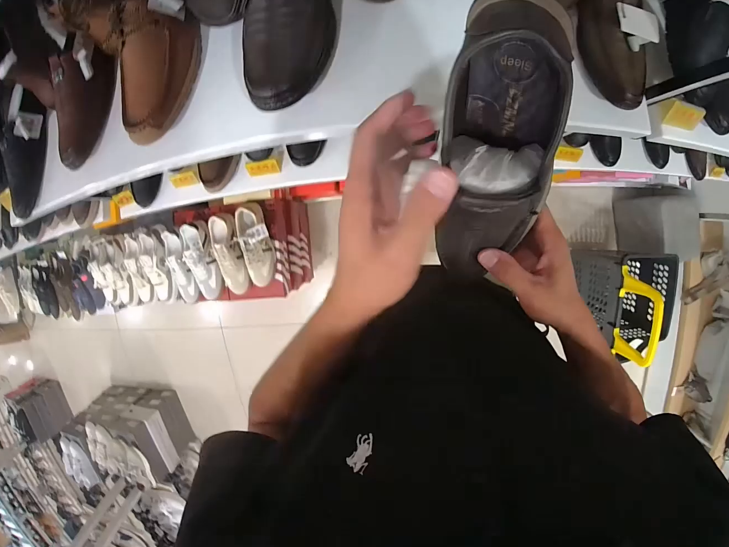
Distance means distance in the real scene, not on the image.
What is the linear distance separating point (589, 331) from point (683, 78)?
34.1 cm

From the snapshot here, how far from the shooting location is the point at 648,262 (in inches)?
42.68

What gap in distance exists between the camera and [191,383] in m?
1.620

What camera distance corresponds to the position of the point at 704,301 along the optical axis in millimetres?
1073

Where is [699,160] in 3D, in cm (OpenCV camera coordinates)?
(100.6, -35.0, 60.7)

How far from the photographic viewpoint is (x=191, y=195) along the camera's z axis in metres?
0.732

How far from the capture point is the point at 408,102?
0.711 feet

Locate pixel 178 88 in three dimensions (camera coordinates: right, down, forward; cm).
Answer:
(-21.7, -19.6, 29.4)

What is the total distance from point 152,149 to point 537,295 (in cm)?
46.1

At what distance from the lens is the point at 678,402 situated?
1.200 metres

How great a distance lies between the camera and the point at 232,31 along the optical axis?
1.003ft

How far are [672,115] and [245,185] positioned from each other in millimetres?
814

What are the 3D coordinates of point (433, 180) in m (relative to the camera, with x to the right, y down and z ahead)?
(0.037, -0.051, 0.179)

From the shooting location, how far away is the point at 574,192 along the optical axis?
52.93 inches

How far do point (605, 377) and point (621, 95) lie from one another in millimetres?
334

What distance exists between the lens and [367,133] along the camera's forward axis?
0.216m

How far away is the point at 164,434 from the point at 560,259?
1.862 m

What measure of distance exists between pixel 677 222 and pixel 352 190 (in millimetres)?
1565
